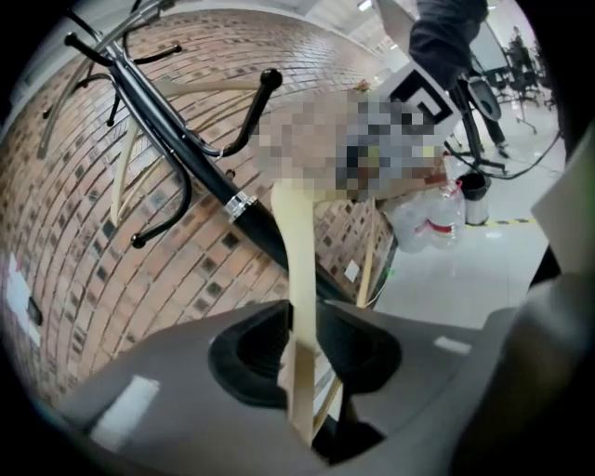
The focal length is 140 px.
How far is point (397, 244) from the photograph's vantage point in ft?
3.147

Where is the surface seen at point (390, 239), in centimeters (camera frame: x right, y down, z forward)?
(66.2, 3.4, 92.5)

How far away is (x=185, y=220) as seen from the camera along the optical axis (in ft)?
1.045

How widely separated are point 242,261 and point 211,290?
12.6 cm

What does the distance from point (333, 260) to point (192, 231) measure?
1.767ft

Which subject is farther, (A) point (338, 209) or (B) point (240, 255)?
(A) point (338, 209)

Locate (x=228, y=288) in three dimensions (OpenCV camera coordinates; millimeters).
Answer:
(-215, 163, 379)

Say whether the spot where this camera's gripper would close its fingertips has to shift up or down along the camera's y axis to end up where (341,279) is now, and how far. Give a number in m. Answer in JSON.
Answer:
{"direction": "down", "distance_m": 0.162}

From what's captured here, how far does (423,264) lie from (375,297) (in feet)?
1.356

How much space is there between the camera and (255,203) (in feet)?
0.574

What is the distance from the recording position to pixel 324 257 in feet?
1.910

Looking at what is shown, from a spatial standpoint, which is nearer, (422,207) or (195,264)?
(195,264)

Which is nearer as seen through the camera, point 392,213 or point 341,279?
point 341,279

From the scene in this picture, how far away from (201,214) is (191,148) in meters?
0.260

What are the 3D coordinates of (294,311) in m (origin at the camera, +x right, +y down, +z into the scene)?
(-0.004, 0.059, 0.098)

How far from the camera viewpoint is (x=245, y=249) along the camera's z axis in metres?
0.412

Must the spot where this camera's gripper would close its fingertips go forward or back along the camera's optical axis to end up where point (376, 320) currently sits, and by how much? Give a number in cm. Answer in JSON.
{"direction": "back", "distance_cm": 5.1}

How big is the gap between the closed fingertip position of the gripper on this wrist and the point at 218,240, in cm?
35.6

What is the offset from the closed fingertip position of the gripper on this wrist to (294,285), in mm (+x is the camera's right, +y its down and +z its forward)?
(-12, -13, -4)

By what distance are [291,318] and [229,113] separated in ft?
1.974

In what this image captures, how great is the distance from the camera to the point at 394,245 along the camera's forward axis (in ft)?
3.103

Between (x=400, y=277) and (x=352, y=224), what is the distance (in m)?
0.561

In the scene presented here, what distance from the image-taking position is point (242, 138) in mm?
124

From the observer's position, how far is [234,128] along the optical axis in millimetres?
380

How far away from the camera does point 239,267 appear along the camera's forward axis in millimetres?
400

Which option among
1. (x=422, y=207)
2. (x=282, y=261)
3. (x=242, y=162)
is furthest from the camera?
(x=422, y=207)

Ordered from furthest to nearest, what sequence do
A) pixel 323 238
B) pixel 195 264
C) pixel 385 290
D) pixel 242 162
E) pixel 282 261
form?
pixel 385 290 → pixel 323 238 → pixel 242 162 → pixel 195 264 → pixel 282 261
